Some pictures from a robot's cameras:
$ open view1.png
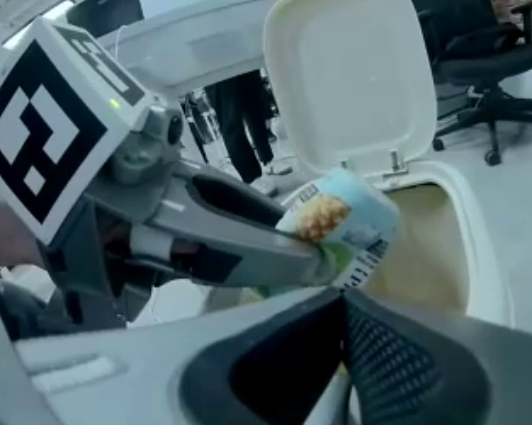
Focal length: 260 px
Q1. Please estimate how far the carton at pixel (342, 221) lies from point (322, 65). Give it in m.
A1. 0.209 m

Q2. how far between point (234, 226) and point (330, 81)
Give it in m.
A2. 0.221 m

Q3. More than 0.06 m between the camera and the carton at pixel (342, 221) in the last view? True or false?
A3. True

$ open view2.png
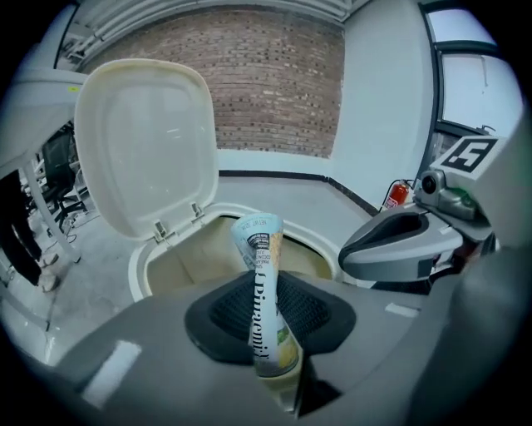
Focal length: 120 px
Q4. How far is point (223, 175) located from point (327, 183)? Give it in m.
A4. 1.492 m

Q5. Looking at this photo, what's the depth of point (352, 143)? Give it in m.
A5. 1.207 m

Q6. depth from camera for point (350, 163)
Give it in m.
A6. 1.293 m

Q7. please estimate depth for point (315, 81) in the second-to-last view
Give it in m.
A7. 0.277 m

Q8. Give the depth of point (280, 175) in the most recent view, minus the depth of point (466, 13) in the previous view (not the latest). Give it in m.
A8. 0.948 m

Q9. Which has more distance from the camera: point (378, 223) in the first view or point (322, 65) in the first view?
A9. Point (322, 65) in the first view

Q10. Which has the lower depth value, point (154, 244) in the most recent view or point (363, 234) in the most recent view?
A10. Point (363, 234) in the most recent view

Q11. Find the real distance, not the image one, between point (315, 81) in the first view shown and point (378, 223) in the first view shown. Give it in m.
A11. 0.206 m

